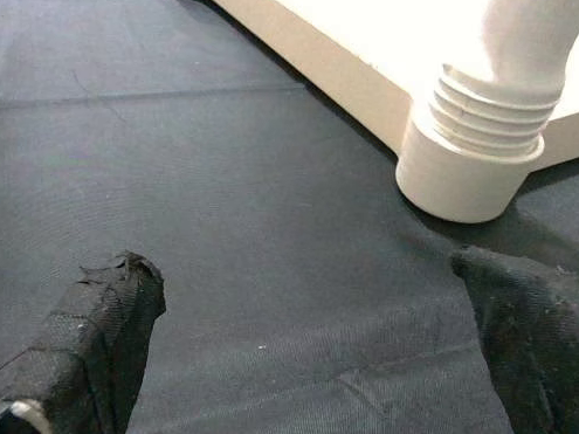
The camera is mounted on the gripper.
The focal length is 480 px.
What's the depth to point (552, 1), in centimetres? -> 16.8
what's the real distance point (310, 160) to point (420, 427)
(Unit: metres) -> 0.147
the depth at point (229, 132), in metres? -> 0.267
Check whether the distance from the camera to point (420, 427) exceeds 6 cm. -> yes
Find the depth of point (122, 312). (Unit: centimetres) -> 7.8
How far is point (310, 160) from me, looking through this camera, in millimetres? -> 251
